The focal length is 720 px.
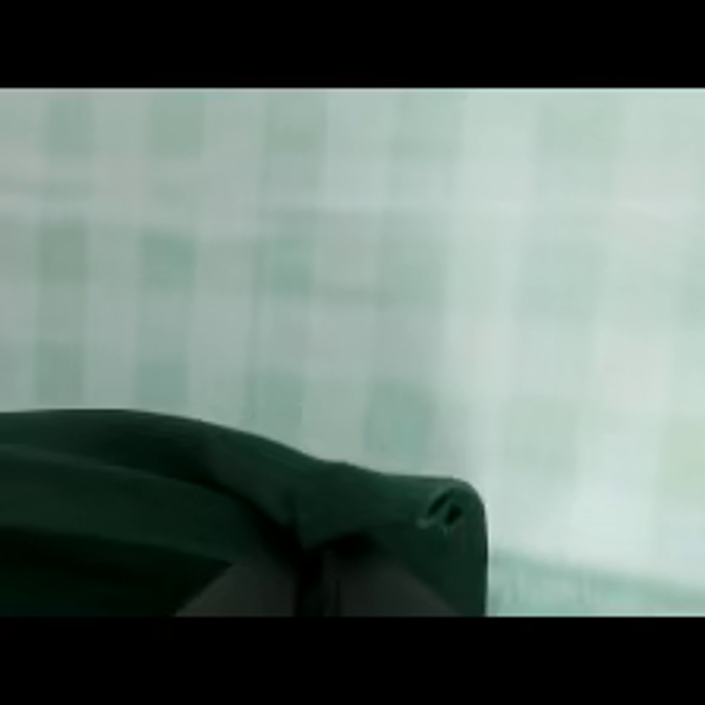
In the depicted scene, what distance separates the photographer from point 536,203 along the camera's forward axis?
1.297ft

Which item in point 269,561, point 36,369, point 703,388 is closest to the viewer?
point 269,561

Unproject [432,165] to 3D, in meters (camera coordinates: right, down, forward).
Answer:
(0.072, -0.129, 0.411)

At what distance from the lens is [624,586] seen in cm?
40.0

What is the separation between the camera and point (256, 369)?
1.505ft

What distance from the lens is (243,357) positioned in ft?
1.51

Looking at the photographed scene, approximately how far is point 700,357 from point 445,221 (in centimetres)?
15.3

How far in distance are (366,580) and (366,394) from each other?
294 millimetres

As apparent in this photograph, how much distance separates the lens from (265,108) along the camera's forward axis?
1.445 feet

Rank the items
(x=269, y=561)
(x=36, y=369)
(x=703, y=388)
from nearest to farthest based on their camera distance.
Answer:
1. (x=269, y=561)
2. (x=703, y=388)
3. (x=36, y=369)

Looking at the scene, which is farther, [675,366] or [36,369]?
[36,369]

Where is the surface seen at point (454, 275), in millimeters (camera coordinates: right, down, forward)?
(85, -67, 414)

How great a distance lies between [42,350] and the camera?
0.51 meters

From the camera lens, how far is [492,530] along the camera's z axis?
1.381 ft

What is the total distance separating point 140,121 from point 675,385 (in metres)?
0.36

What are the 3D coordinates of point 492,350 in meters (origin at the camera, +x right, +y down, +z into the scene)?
(0.106, -0.023, 0.412)

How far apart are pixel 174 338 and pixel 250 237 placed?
83 millimetres

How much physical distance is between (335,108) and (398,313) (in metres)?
0.13

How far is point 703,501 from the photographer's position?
1.260 feet

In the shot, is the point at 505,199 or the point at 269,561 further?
the point at 505,199

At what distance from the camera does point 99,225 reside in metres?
0.48

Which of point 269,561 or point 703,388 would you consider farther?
point 703,388

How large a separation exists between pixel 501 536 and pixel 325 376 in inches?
5.54
